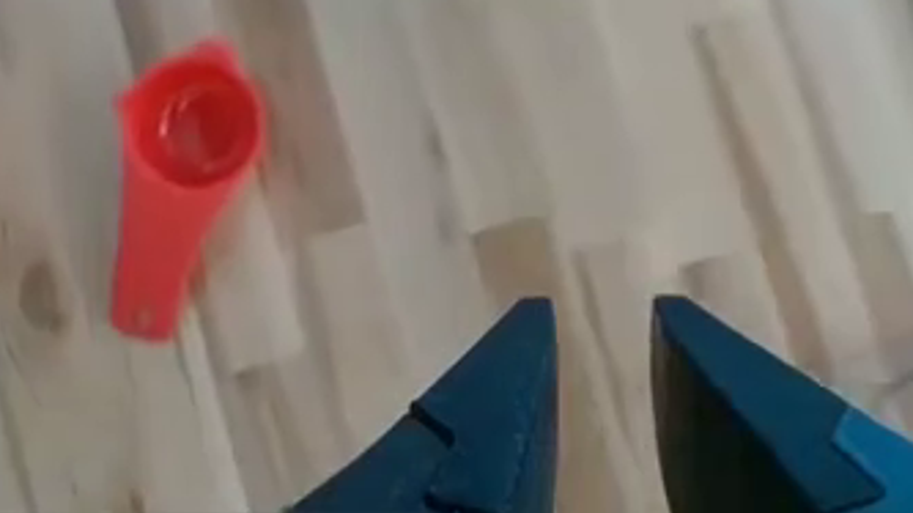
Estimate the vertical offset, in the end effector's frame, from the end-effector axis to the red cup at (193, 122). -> down by 0.063 metres
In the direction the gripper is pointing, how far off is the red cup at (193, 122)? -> 0.299 metres
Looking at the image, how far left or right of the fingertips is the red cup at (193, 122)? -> left by 0.168 metres
